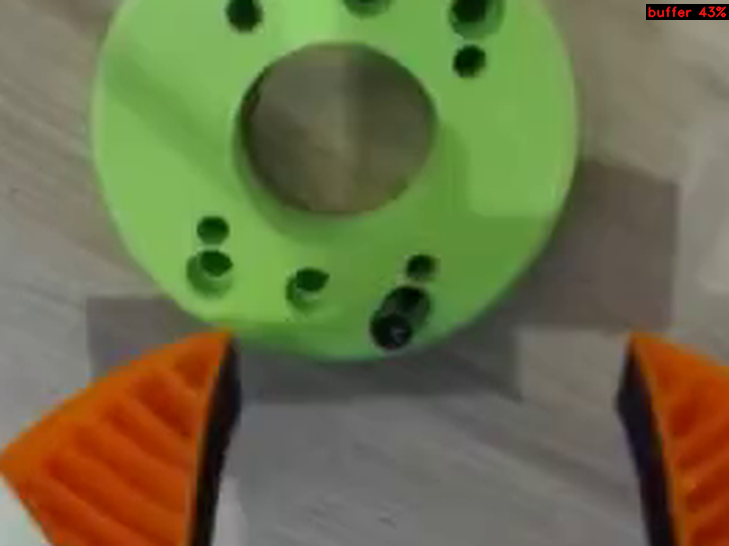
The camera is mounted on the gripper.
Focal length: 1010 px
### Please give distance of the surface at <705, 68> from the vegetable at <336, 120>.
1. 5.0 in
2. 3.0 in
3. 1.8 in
2

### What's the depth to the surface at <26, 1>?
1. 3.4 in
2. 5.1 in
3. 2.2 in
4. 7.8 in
4

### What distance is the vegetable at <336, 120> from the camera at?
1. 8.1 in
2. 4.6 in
1

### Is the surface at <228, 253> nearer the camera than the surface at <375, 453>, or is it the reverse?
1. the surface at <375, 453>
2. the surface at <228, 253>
2

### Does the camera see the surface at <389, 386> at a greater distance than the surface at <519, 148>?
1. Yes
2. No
1

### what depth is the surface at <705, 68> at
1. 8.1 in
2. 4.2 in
1

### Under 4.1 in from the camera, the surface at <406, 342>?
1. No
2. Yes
1

